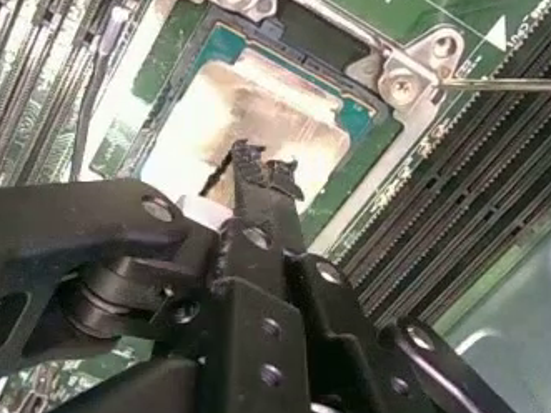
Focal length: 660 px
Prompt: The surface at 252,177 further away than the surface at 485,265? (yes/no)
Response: no

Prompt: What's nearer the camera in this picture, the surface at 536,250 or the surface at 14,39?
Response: the surface at 14,39

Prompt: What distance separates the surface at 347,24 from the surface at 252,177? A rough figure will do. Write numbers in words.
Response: four centimetres

